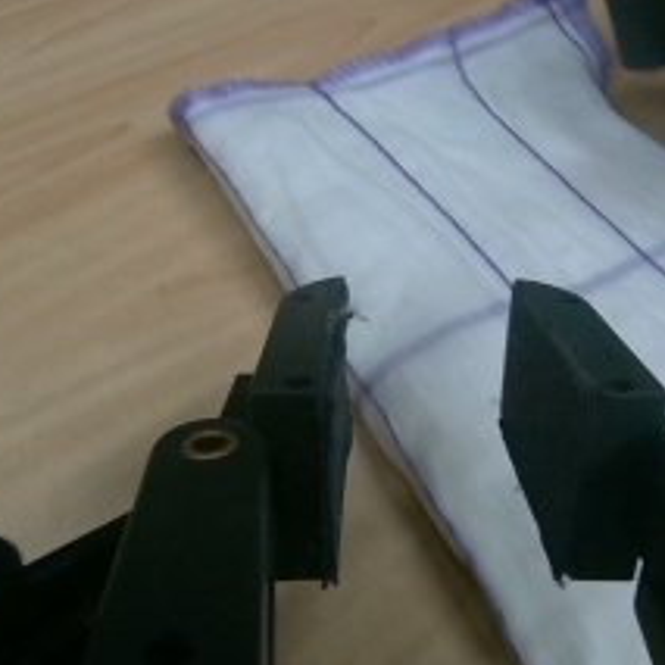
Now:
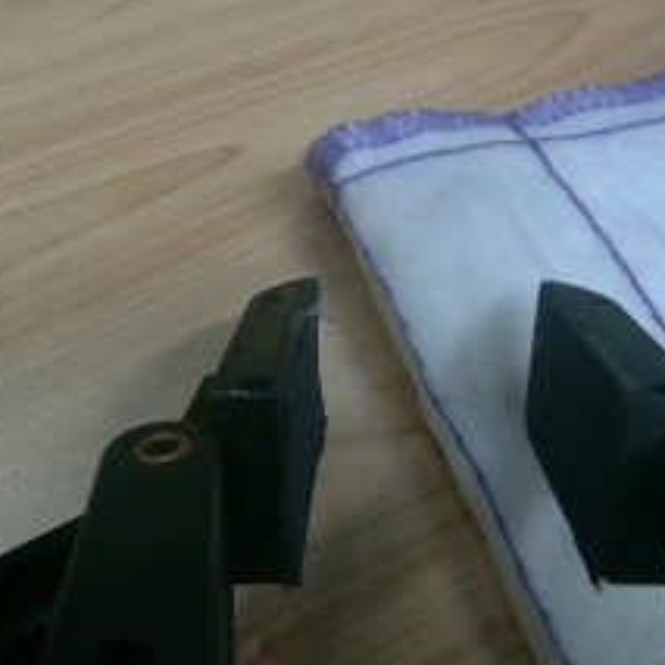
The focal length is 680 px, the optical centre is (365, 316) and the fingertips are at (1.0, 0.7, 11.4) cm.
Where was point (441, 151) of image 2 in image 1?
[262, 102]
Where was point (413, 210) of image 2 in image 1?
[246, 141]
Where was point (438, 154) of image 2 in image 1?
[260, 104]
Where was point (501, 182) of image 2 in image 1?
[307, 121]
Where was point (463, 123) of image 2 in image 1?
[276, 86]
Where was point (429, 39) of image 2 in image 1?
[259, 44]
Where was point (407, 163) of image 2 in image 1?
[239, 112]
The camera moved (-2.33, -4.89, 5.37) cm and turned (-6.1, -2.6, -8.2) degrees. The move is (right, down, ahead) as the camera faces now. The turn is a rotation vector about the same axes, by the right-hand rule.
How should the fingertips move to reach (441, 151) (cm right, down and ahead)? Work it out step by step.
In image 1: (262, 102)
Lens distortion: small
Corrected for the turn = (262, 102) rotated by (6.1, 2.6, 8.2) degrees = (328, 10)
Shift in y = 10 - 151 = -141 px
Pixels from centre = 10 - 316 = -306 px
Depth = (focal length * move down - pixels from centre * move ahead) / shift = (680 * (-4.89) - (-306) * 5.37) / (-141) = (-3325.2 - (-1643.22)) / (-141) = -1681.98 / (-141) = 11.9 cm
Right of the camera = (x - centre x) * depth / focal length = (441 - 365) * 11.9 / 680 = 1.3 cm
Down from the camera = (y - centre y) * depth / focal length = (151 - 316) * 11.9 / 680 = -2.9 cm
From the fingertips = (right, down, depth) - fingertips = (1.3, -2.9, 11.9) - (1.0, 0.7, 11.4) = (0.3, -3.6, 0.5) cm
Between the fingers? no
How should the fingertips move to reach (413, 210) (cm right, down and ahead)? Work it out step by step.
In image 1: (246, 141)
Lens distortion: small
Corrected for the turn = (246, 141) rotated by (6.1, 2.6, 8.2) degrees = (306, 49)
Shift in y = 49 - 210 = -161 px
Pixels from centre = 49 - 316 = -267 px
Depth = (focal length * move down - pixels from centre * move ahead) / shift = (680 * (-4.89) - (-267) * 5.37) / (-161) = (-3325.2 - (-1433.79)) / (-161) = -1891.41 / (-161) = 11.7 cm
Right of the camera = (x - centre x) * depth / focal length = (413 - 365) * 11.7 / 680 = 0.8 cm
Down from the camera = (y - centre y) * depth / focal length = (210 - 316) * 11.7 / 680 = -1.8 cm
From the fingertips = (right, down, depth) - fingertips = (0.8, -1.8, 11.7) - (1.0, 0.7, 11.4) = (-0.2, -2.5, 0.3) cm
Between the fingers? no
